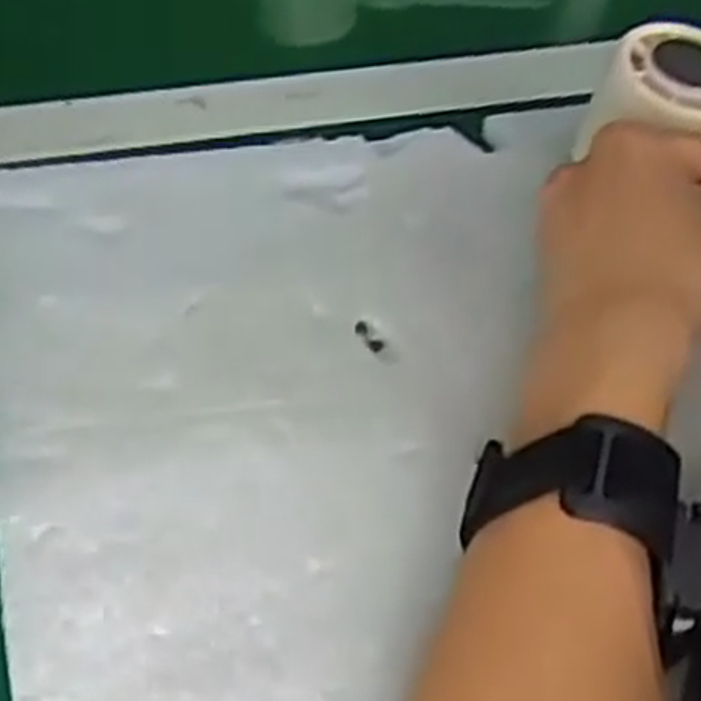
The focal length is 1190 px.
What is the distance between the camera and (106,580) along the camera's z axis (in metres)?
0.348

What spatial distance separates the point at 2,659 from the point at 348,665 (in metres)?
0.099

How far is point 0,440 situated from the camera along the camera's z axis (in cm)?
38.2

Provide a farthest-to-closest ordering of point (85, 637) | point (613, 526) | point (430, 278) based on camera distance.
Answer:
point (430, 278), point (85, 637), point (613, 526)

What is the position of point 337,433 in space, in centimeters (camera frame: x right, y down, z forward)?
(-0.5, 2.8, 39.9)

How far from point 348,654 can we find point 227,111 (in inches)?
11.06

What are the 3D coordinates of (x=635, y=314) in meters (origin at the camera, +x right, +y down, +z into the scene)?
(0.082, -0.010, 0.353)

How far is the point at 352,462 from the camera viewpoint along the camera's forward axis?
0.393 meters

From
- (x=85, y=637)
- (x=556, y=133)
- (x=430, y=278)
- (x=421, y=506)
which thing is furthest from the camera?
(x=556, y=133)

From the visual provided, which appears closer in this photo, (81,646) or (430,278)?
(81,646)

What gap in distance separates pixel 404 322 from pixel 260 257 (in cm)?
6.2

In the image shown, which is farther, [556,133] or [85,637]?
[556,133]

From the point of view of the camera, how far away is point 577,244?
0.382m

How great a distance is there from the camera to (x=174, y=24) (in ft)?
3.119

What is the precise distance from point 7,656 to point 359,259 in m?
0.202

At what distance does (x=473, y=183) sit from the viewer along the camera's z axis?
1.614ft

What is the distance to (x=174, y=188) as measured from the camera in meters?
0.475

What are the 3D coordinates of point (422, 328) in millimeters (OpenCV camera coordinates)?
(26, -8, 435)

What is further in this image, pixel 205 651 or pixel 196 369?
pixel 196 369

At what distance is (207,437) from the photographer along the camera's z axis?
39.1 cm

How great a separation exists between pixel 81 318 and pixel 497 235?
16.3 centimetres

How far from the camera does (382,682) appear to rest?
334 millimetres

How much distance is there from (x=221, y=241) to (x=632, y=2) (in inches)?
24.55
